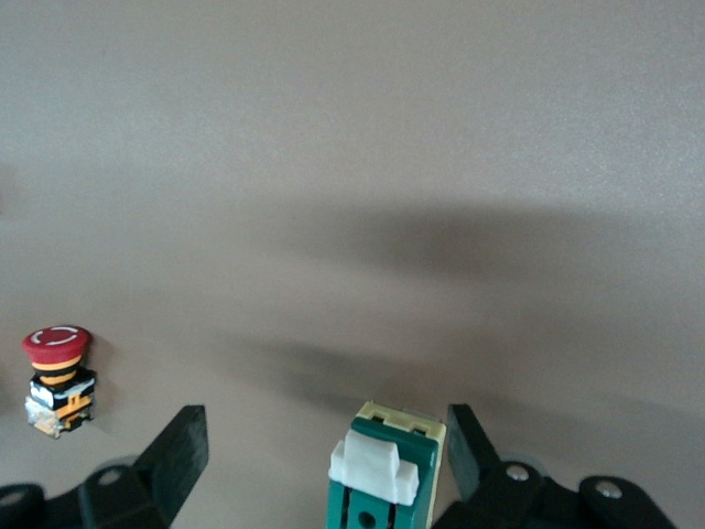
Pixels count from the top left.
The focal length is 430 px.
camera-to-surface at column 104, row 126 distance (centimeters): 29
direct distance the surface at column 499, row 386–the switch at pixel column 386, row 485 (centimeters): 7
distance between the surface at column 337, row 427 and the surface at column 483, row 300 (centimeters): 11
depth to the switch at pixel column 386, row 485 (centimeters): 18
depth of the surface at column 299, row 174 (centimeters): 23
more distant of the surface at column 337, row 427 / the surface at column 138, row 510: surface at column 337, row 427
